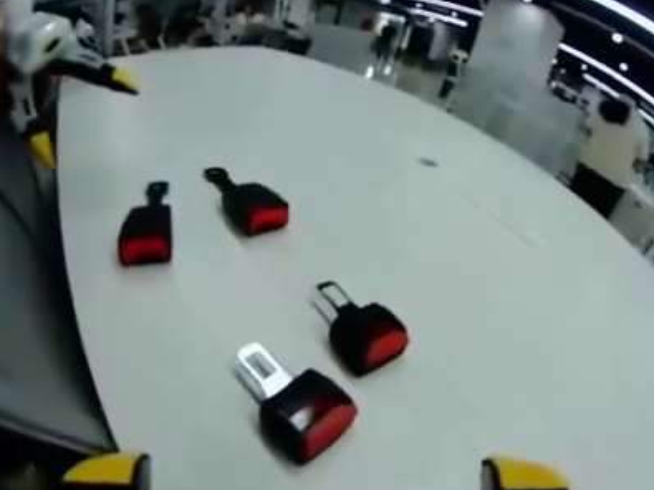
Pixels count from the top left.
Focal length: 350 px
The point at (116,348) and the point at (527,303): which of them is farther from the lens?
a: the point at (116,348)
b: the point at (527,303)
b
Range to the point at (323,93)?
a: 205.8cm
b: 96.2cm
b
how far away is the point at (270,345) from the camera in this shot
a: 25.1cm
b: 53.1cm
c: 11.8cm
a
How far is the point at (466,168) from me, looking through this camera?
a: 133.2cm
b: 70.9cm
b
